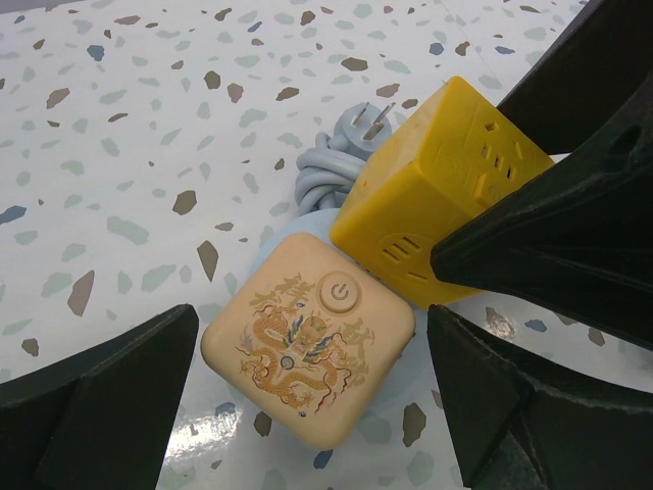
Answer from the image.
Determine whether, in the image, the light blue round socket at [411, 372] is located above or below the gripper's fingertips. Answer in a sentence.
In the image, the light blue round socket at [411, 372] is below the gripper's fingertips.

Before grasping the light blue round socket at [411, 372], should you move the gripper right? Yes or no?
Yes.

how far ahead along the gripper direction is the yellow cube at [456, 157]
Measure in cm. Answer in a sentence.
To be level with the yellow cube at [456, 157], the gripper must still advance 2.8 centimetres.

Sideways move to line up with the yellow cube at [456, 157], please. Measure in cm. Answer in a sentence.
Measured sideways from the fingers, the position of the yellow cube at [456, 157] is 4.9 centimetres right.

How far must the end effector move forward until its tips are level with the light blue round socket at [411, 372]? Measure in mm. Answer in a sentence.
The remaining forward travel before the fingers are even with the light blue round socket at [411, 372] is 11 millimetres.

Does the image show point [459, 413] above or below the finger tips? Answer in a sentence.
In the image, point [459, 413] is below the finger tips.

